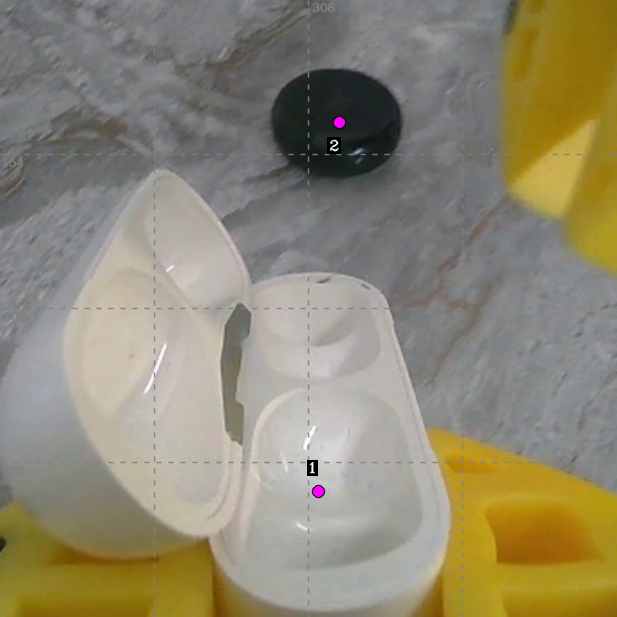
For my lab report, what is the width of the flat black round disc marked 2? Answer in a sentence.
My estimate is 1.9 inches.
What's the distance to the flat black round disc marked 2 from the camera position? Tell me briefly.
10.0 inches or so.
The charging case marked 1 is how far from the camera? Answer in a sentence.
The charging case marked 1 sits about 2.5 inches away.
